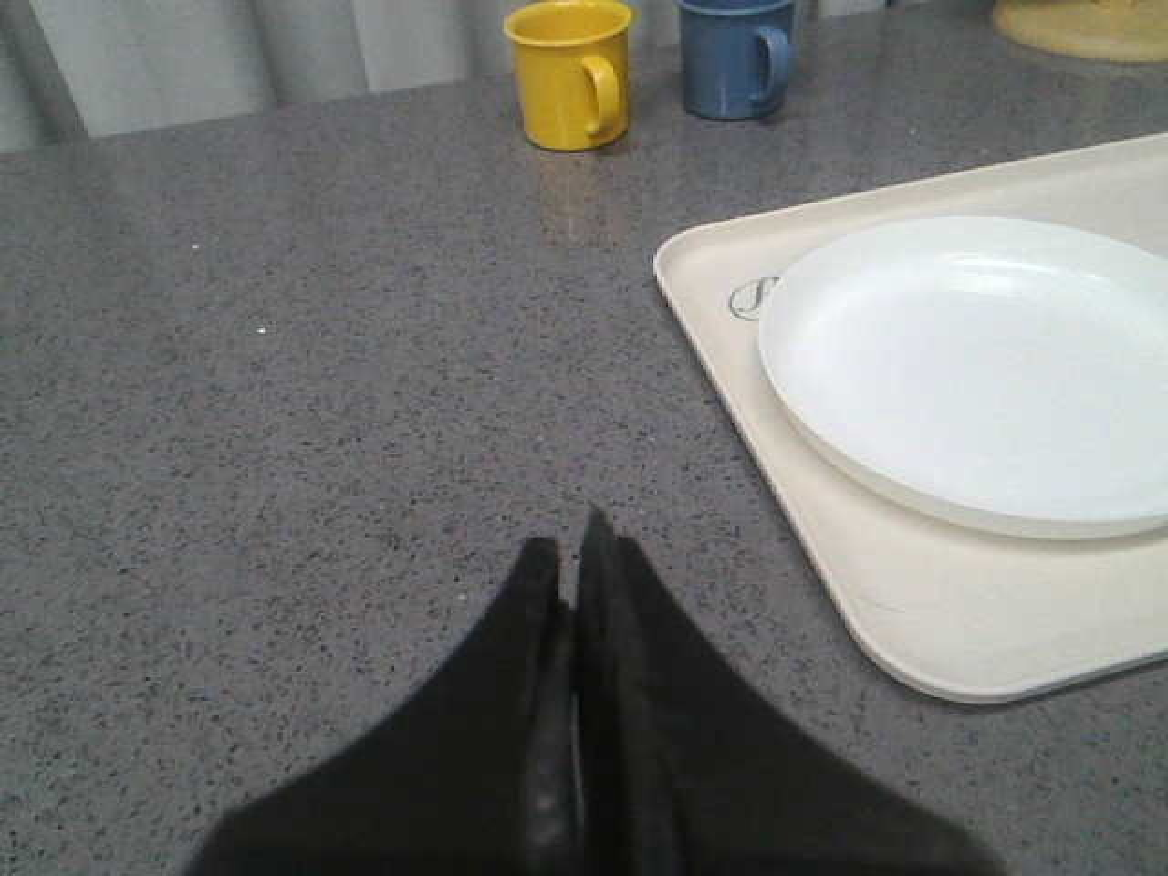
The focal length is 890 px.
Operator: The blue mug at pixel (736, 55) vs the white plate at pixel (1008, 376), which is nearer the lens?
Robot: The white plate
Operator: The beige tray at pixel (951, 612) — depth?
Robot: 0.28 m
